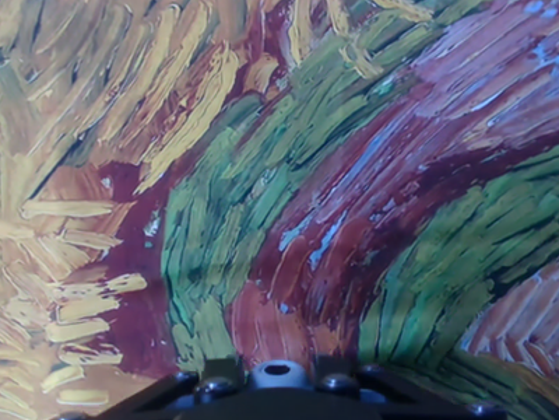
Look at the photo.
Query: What's the depth of the surface at (480, 16) in this frame?
Options: 0.838 meters | 0.387 meters | 0.083 meters | 0.179 meters
Result: 0.387 meters
Query: Give the depth of the surface at (315, 179) relative to the camera.
Options: 0.405 meters | 0.129 meters | 0.189 meters | 0.276 meters
Result: 0.405 meters
Query: Give the depth of the surface at (16, 143) relative to the camera.
Options: 0.401 meters | 0.186 meters | 0.862 meters | 1.854 meters
Result: 0.401 meters
Query: distance from camera to the surface at (4, 312)?
Options: 0.141 meters | 0.416 meters | 0.082 meters | 0.242 meters
Result: 0.416 meters
